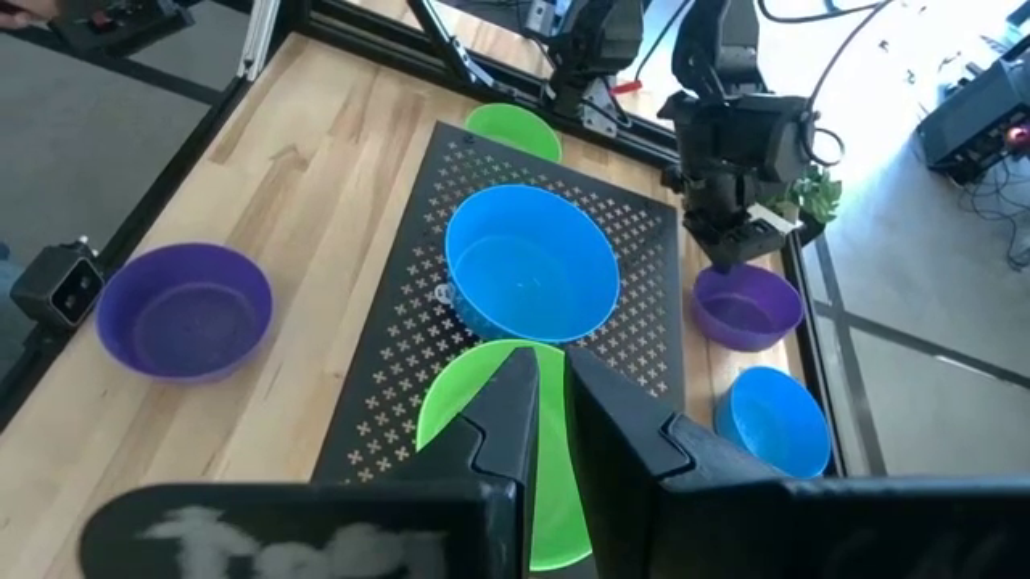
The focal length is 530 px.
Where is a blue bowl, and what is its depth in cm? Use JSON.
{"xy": [527, 250], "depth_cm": 37.7}
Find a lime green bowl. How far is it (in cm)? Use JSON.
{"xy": [499, 121], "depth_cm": 65.2}
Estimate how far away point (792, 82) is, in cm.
306.9
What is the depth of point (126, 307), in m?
0.404
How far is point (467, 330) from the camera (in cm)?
34.4
